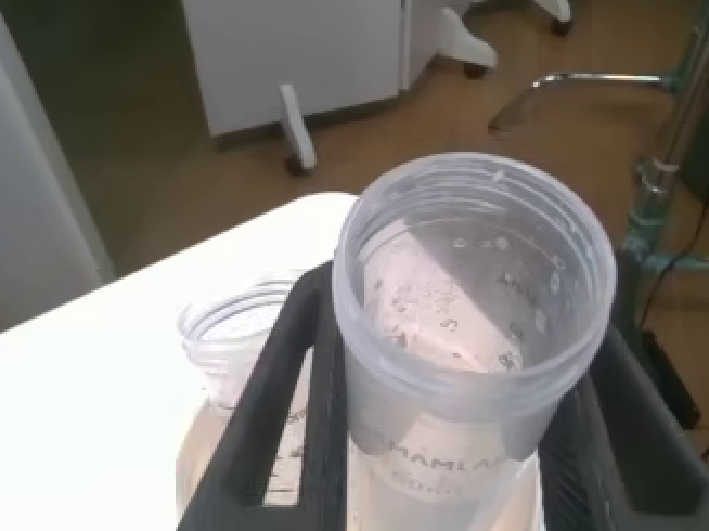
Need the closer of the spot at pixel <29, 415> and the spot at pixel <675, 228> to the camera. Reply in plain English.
The spot at pixel <29, 415> is the nearer one.
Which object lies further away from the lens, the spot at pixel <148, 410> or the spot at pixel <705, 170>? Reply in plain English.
The spot at pixel <705, 170>, it's more distant.
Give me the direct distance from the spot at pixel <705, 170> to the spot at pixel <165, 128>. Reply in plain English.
It comes to 1.062 metres.
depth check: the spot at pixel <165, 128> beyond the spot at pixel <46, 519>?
yes
